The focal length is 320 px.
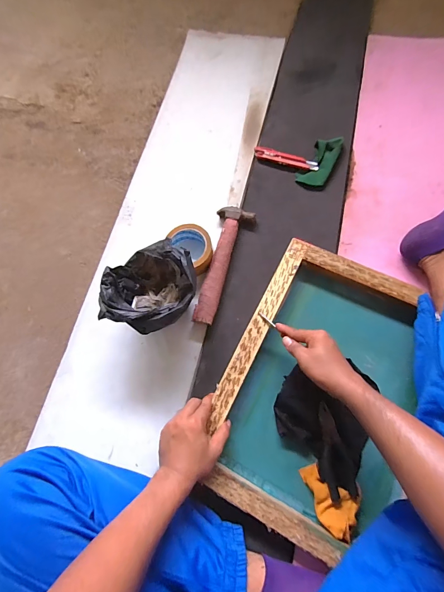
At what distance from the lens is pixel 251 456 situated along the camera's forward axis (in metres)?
0.560

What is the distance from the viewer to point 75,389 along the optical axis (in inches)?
24.59

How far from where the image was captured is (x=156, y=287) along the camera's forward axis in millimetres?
637

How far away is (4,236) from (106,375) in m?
0.412

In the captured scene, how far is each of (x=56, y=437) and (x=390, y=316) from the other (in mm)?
665

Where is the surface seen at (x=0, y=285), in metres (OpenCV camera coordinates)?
(-0.502, -0.025, 0.720)

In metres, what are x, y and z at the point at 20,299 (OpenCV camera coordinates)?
(-0.446, 0.007, 0.706)

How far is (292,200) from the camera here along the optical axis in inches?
27.42

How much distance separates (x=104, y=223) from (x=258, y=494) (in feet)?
2.077

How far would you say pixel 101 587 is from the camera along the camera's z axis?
1.077ft

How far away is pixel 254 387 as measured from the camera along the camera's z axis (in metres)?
0.587

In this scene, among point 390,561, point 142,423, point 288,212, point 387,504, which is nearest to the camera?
point 390,561

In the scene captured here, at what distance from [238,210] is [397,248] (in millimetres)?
328

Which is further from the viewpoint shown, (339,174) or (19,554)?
(339,174)

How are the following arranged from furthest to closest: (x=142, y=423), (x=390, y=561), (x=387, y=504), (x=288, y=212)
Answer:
(x=288, y=212) > (x=142, y=423) > (x=387, y=504) > (x=390, y=561)

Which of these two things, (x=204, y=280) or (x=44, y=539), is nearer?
(x=44, y=539)

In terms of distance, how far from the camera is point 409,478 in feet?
1.193

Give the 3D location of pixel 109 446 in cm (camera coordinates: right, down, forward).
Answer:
(-20.9, 28.0, 59.1)

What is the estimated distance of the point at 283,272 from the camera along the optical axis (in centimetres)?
62.1

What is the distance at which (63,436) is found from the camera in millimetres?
603

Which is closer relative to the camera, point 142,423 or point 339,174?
point 142,423

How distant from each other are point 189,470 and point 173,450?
0.041 m

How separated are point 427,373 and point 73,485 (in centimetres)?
56.7
